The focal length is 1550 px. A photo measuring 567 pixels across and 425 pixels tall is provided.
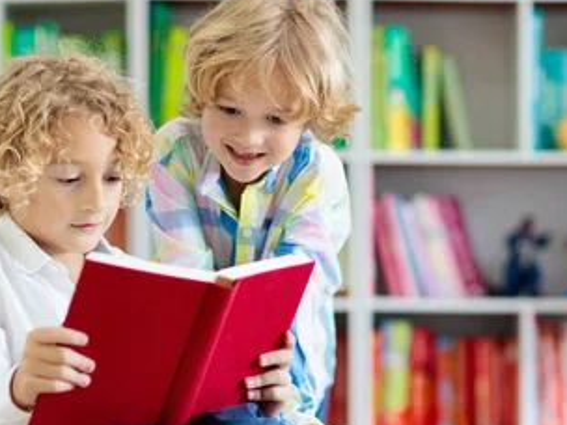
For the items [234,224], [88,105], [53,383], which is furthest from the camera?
[234,224]

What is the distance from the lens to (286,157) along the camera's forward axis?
2155 mm

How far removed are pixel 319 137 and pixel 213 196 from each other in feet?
0.58

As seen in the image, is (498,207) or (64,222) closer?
(64,222)

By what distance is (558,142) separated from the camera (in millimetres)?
3501

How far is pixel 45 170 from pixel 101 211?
0.29 ft

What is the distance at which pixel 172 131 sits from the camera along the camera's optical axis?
228 cm

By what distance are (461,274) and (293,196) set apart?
4.48 ft

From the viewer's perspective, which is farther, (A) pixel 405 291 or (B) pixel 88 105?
(A) pixel 405 291

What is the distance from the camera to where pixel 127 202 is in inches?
82.4

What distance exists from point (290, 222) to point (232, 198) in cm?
11

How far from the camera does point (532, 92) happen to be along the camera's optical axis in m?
3.48

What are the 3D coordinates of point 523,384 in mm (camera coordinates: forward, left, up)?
(3428, -532, -383)

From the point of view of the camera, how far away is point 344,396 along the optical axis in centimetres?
346

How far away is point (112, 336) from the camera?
5.33 ft

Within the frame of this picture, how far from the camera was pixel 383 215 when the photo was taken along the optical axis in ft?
11.5

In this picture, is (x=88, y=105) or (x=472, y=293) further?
(x=472, y=293)

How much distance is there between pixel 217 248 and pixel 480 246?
1.49 metres

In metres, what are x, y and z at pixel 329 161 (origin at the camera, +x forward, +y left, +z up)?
(2.26, -0.07, 0.07)

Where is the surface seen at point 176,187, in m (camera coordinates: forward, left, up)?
(2.25, 0.16, 0.04)

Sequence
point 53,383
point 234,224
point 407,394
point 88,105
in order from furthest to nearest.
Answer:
1. point 407,394
2. point 234,224
3. point 88,105
4. point 53,383

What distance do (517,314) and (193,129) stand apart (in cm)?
150

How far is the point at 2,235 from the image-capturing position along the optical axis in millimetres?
1928
